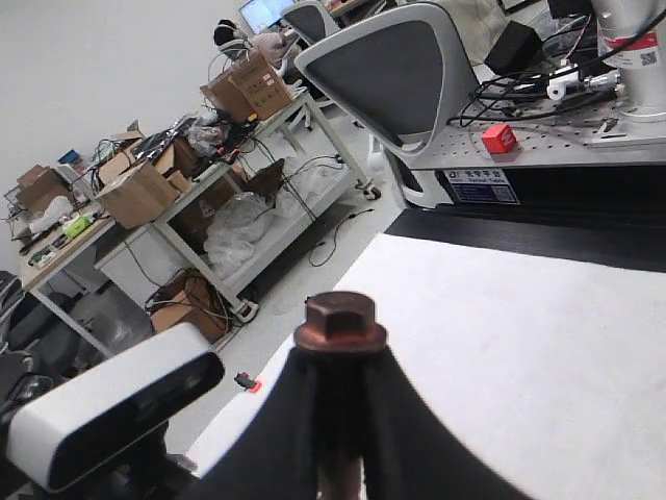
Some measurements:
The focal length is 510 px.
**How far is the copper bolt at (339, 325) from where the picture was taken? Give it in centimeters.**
Approximately 9.8 centimeters.

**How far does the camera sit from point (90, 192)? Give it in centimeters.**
I'd estimate 238.5 centimeters.

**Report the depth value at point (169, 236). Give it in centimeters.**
Maybe 205.5 centimeters.

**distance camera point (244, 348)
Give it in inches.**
79.0 inches.

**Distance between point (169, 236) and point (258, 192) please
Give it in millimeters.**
Close to 559 millimeters.

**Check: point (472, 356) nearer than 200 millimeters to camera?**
nope

